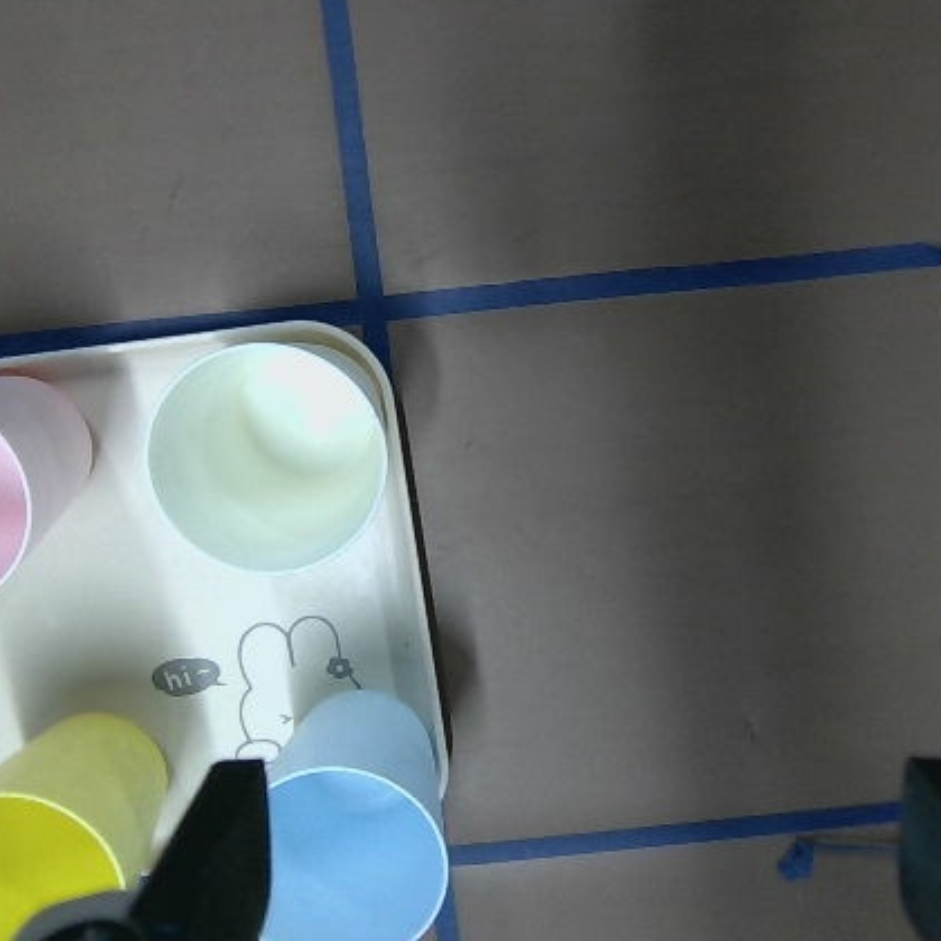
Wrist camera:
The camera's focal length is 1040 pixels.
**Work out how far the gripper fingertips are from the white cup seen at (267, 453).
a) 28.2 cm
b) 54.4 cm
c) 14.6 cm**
a

